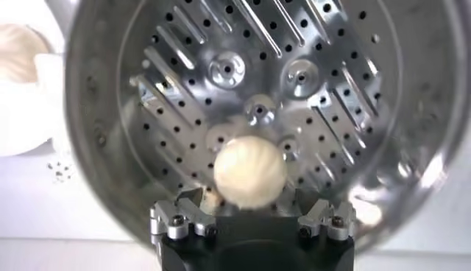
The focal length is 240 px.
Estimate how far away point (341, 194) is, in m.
0.268
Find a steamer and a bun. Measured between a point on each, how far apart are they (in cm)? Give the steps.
Steamer: at (412, 148), depth ≈ 22.0 cm
Bun: at (249, 171), depth ≈ 22.9 cm
Difference across the image ≈ 15.0 cm
Depth difference = 22.9 − 22.0 = 0.9 cm
Straight-line distance = √(difference across the image² + depth difference²) = √(15.0² + 0.9²) = 15.0 cm
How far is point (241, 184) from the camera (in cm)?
23.2
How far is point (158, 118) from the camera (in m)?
0.248
